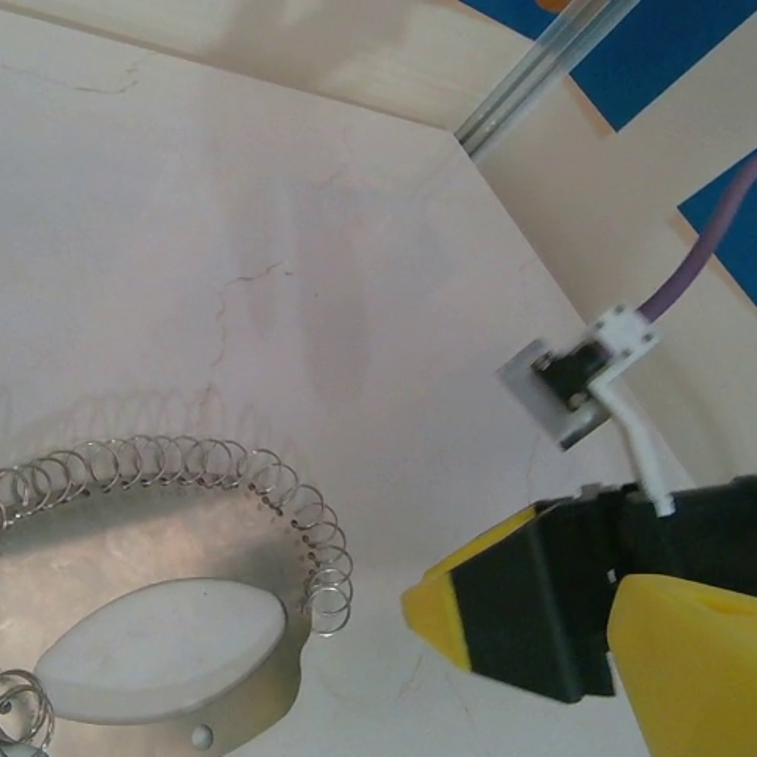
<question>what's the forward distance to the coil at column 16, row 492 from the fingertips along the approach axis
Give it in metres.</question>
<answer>0.136 metres.</answer>
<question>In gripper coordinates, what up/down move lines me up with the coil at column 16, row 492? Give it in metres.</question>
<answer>0.079 metres down.</answer>
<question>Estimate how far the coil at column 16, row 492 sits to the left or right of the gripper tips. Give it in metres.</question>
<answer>0.114 metres left.</answer>
